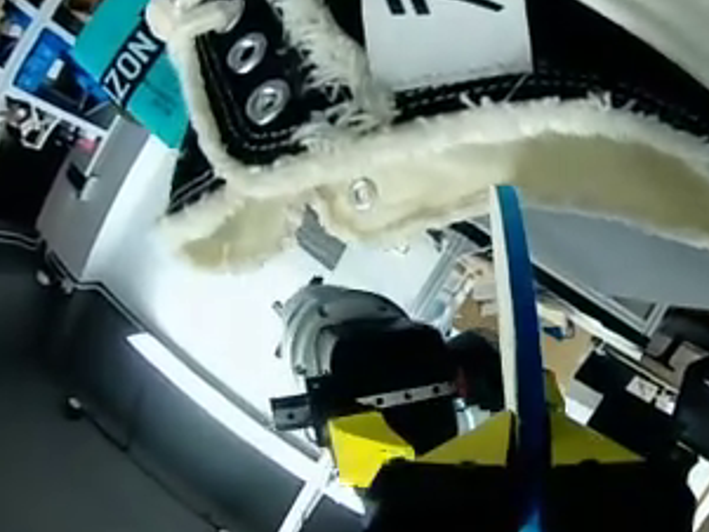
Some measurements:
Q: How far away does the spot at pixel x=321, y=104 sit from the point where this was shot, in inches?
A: It's roughly 4 inches from the lens.
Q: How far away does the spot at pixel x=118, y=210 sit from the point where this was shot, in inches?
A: It's roughly 139 inches from the lens.
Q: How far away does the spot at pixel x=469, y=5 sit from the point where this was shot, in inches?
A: It's roughly 3 inches from the lens.
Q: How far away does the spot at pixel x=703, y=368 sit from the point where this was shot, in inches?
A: It's roughly 80 inches from the lens.
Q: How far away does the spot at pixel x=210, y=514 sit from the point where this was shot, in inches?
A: It's roughly 126 inches from the lens.
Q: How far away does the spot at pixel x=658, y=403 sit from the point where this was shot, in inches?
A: It's roughly 113 inches from the lens.
